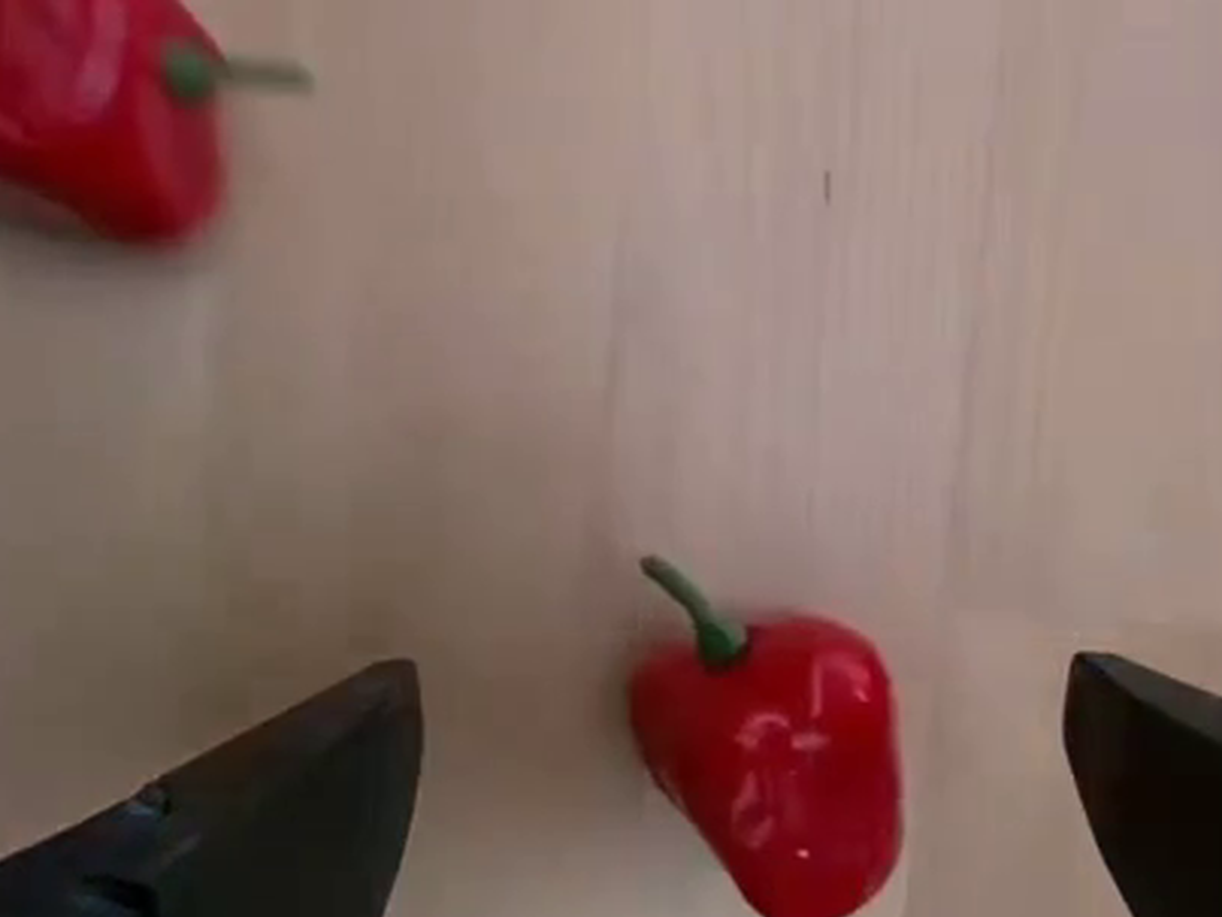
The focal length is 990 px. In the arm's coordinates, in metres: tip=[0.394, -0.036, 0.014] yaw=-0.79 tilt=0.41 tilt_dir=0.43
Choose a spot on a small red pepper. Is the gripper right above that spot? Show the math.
Small red pepper: at (775, 755)
Where the gripper would land: (724, 712)
Gap right in the image ≈ 0.004 m
Gap up in the image ≈ -0.004 m
Image right, in the arm's axes = (cos(yaw), sin(yaw)) = (cos(-0.79), sin(-0.79)) = (0.704, -0.710)
Image up, in the arm's axes = (-sin(yaw), cos(yaw)) = (0.710, 0.704)
Move = gap right × image right + gap up × image up = 0.004 × (0.704, -0.710) + (-0.004) × (0.710, 0.704) = (0.000, -0.006) m
Target = tip + move = (0.394, -0.036) + (0.000, -0.006) = (0.394, -0.042) m
Distance to move = √(0.000² + (-0.006)²) = 0.006 m
Lined up (within 0.02 m)? 0.006 < 0.02, so yes
